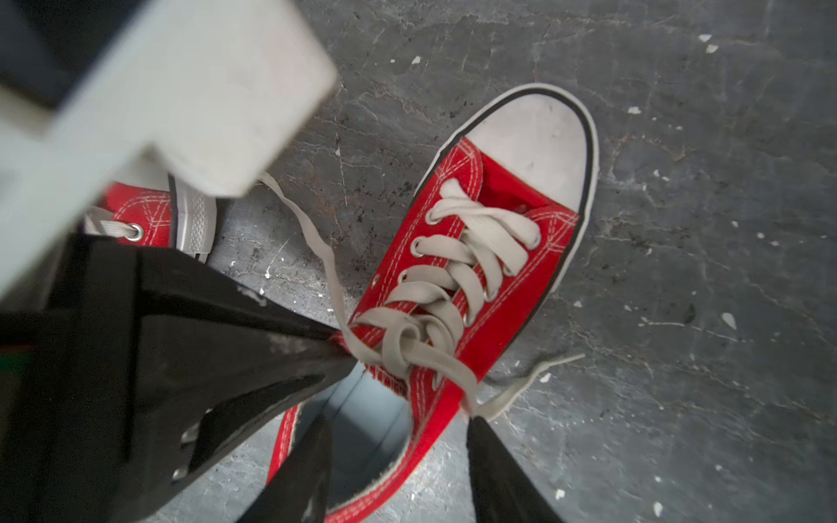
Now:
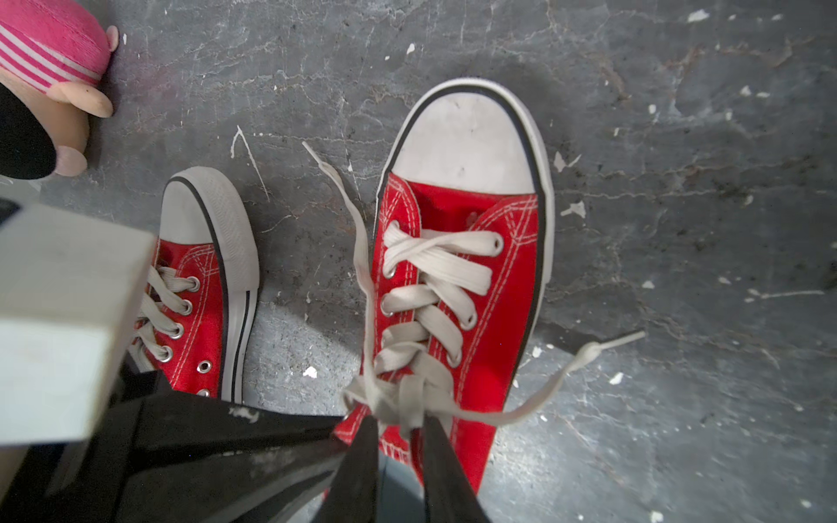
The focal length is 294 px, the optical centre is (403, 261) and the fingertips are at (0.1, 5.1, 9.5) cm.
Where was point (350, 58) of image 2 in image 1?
[355, 49]
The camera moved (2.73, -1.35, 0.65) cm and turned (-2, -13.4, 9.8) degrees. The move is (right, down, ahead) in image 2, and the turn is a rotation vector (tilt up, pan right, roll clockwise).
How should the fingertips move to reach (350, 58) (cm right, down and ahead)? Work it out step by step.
In image 1: (355, 49)
Lens distortion: small, but non-square pixels can throw off triangulation
Depth by eye ≈ 20.0 cm
Right of the camera ≈ -3.6 cm
Down from the camera ≈ -12.9 cm
Offset = (right, down, depth) - fingertips = (-3.6, -12.9, 20.0) - (0.1, 5.1, 9.5) = (-3.7, -18.0, 10.5) cm
Between the fingers? no
